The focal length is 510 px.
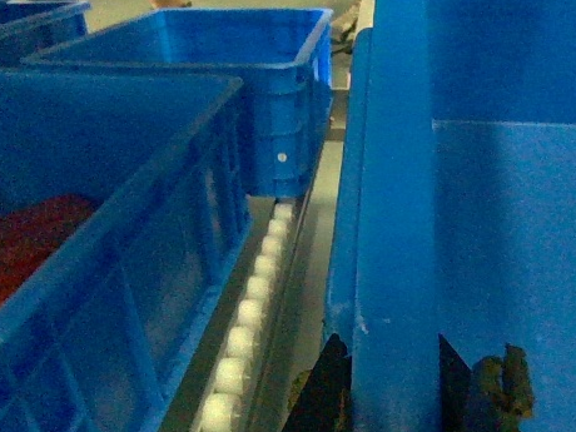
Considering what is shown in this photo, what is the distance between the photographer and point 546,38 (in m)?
0.281

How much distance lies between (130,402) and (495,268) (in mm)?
238

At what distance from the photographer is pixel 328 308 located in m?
0.096

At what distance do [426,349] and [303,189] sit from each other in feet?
1.892

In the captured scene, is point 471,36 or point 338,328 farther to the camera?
point 471,36

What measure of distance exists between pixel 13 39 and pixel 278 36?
1.385 ft

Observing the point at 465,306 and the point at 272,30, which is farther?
the point at 272,30

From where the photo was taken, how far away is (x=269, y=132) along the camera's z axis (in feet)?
1.950

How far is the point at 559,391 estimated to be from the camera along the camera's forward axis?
0.726 ft

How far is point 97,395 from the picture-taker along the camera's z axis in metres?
0.287

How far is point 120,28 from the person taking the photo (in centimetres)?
82.9

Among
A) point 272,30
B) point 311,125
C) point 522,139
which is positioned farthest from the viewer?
point 272,30

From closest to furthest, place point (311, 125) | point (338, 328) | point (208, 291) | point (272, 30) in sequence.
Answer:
point (338, 328), point (208, 291), point (311, 125), point (272, 30)

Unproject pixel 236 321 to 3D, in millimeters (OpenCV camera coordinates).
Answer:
(-48, 99, 481)

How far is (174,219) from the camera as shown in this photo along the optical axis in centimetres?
38.3

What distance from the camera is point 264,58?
0.962 m

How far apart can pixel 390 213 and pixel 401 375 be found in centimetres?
3.1

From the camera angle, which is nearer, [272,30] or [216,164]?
[216,164]

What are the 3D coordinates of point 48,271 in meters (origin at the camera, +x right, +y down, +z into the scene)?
(-0.110, 0.026, 0.247)

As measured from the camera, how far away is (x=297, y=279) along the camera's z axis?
0.568 meters

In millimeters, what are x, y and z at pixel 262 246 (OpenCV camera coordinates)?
(-27, 34, 576)

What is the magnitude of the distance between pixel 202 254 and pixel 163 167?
4.97 inches

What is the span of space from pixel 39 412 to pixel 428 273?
0.218m
